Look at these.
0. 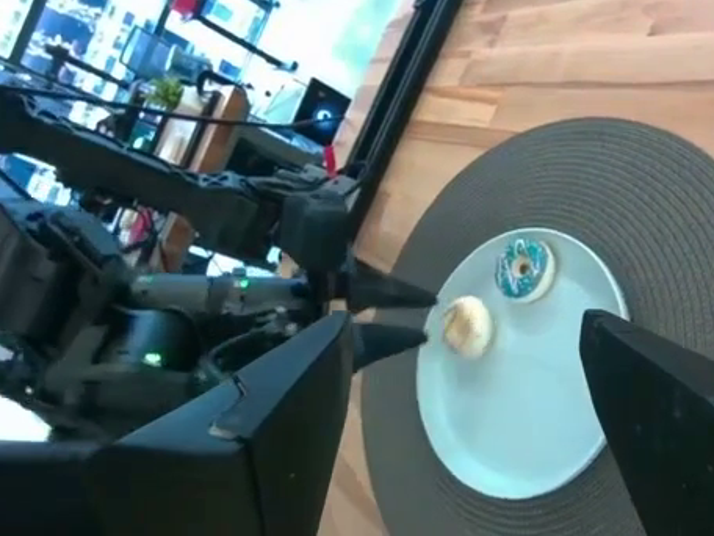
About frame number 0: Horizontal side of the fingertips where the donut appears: right
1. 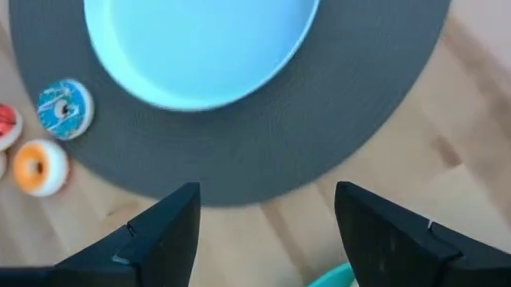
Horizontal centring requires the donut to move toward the right.
